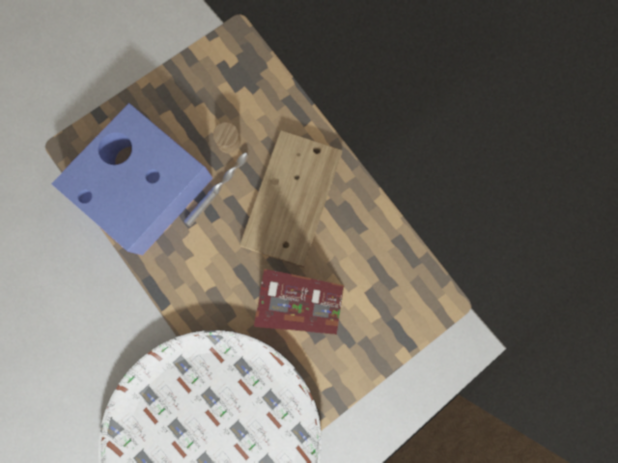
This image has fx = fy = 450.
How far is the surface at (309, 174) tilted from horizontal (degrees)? 0
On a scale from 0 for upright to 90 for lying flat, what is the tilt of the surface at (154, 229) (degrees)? 1
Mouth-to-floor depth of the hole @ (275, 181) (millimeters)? 5
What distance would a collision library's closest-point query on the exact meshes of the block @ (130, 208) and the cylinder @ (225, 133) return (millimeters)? 37
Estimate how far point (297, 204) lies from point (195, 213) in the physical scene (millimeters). 137
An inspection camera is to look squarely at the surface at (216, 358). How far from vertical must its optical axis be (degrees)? 0
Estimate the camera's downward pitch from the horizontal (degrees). 82
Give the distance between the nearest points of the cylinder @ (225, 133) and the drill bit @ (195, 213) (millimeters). 12
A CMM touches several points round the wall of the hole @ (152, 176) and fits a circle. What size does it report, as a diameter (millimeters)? 18
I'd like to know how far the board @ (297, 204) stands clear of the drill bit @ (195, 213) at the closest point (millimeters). 32
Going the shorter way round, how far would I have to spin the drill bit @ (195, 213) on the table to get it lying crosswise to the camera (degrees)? 51
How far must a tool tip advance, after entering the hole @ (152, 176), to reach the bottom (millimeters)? 12
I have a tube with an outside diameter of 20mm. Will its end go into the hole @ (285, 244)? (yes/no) no
